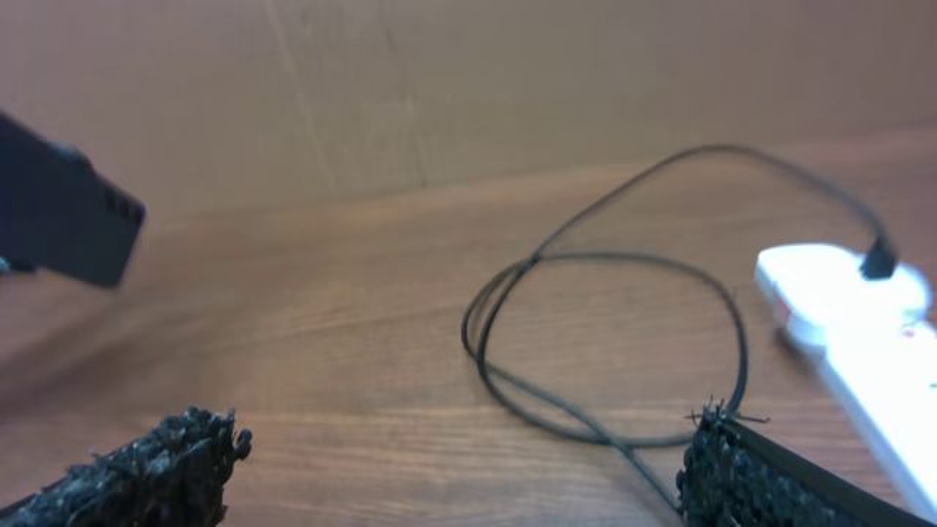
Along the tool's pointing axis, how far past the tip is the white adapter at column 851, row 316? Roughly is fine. 6 in
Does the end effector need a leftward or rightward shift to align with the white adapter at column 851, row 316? Right
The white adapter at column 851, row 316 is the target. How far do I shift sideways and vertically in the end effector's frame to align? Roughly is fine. Right 9 in, then down 3 in
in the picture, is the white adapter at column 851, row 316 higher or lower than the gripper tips Higher
